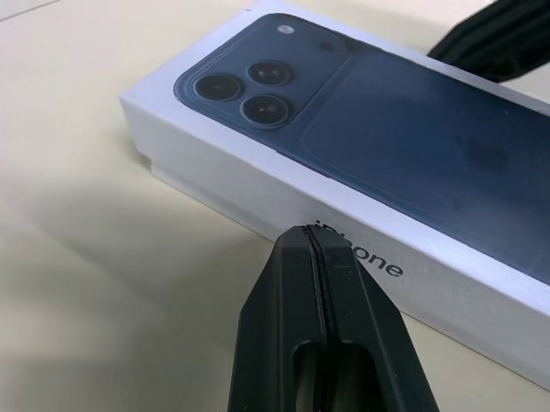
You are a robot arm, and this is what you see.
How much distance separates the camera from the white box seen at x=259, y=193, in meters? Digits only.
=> 0.099
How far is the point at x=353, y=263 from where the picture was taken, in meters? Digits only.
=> 0.074
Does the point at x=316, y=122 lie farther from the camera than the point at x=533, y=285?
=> Yep
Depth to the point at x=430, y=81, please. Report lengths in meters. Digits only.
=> 0.123
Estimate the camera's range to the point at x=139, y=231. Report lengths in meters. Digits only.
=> 0.118
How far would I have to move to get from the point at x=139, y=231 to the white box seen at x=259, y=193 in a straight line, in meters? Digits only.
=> 0.049
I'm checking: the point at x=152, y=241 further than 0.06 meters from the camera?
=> Yep
